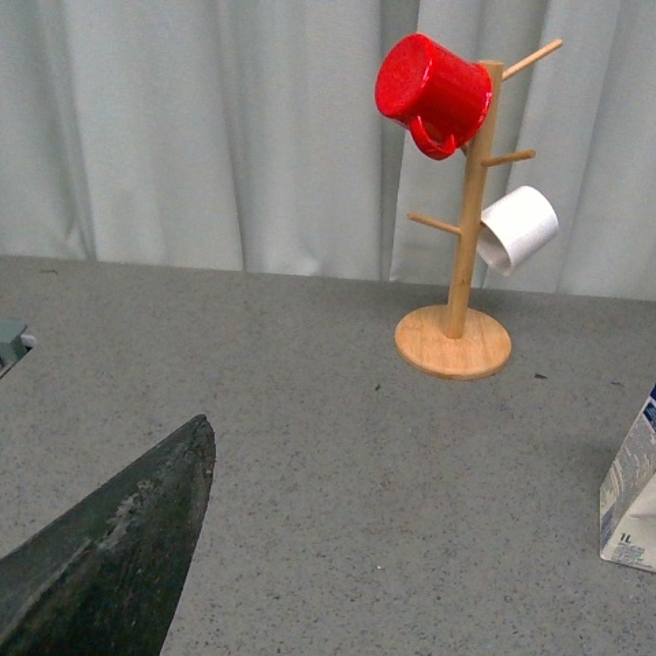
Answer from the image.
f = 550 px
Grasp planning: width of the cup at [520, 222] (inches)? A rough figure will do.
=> Approximately 3 in
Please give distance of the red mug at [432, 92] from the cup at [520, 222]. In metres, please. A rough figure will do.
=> Approximately 0.17 m
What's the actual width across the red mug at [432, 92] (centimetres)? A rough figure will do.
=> Approximately 9 cm
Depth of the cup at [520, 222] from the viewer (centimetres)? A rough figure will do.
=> Approximately 53 cm
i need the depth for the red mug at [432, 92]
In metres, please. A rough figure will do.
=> Approximately 0.41 m
